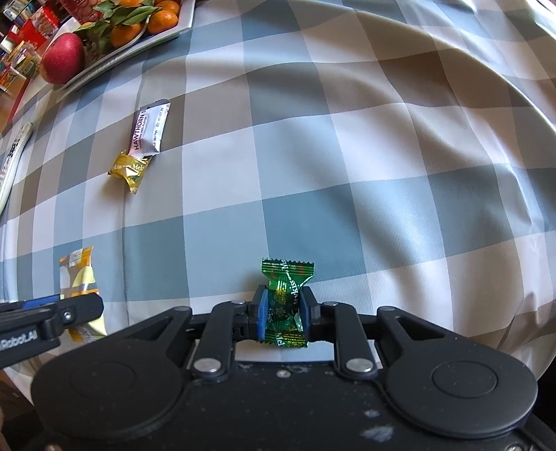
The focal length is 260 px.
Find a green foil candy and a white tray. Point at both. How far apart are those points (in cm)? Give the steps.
Green foil candy: at (286, 301), depth ≈ 13.6 cm
White tray: at (138, 43), depth ≈ 22.5 cm
Gap across the image ≈ 33.0 cm
Depth gap = 22.5 - 13.6 = 8.9 cm
Total distance = √(gap across the image² + depth gap²) = √(33.0² + 8.9²) = 34.2 cm
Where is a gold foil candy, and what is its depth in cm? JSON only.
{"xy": [129, 168], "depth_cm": 18.8}
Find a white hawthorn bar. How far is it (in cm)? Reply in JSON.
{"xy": [149, 130], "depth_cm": 19.8}
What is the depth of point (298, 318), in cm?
13.5
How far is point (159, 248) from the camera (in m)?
0.187
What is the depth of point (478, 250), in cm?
15.4
